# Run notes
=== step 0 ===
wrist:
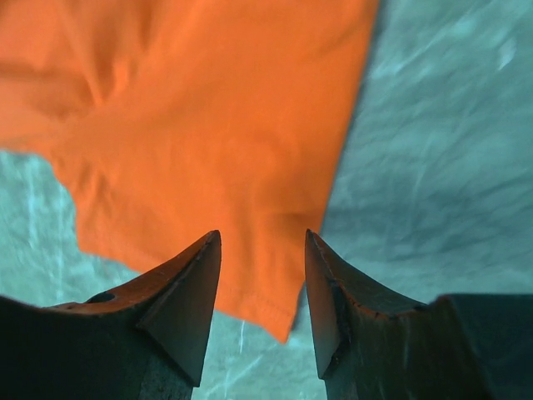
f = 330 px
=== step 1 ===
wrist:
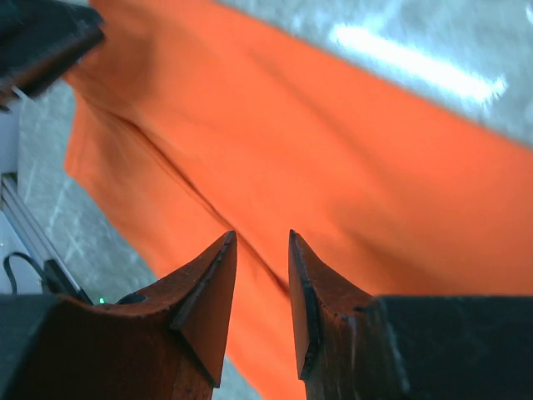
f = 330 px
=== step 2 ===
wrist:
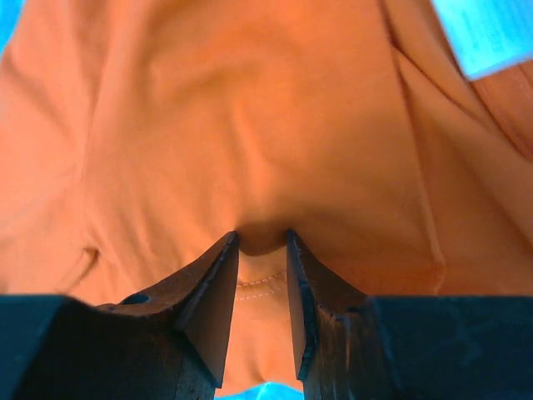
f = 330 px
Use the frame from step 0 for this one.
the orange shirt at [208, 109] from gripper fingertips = 7.6 cm
